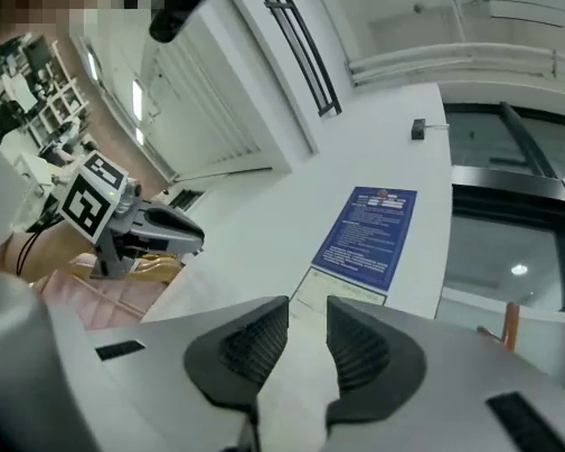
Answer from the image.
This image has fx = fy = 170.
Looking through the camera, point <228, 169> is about 226.3 cm away.
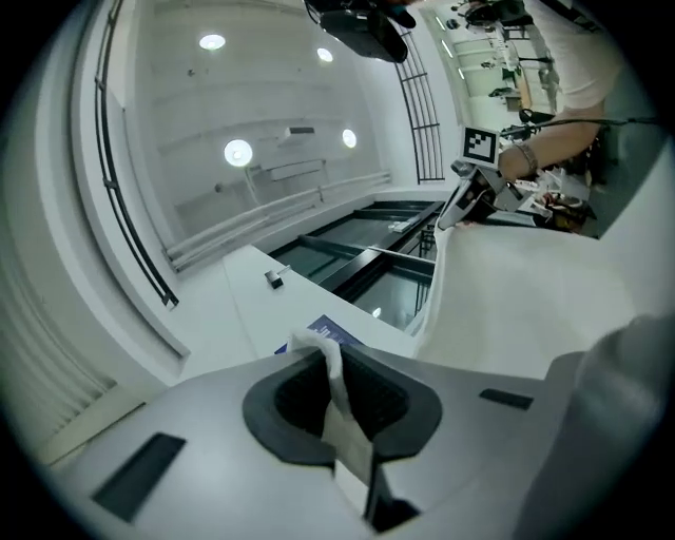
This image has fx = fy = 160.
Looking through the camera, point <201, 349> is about 75.7 cm away.
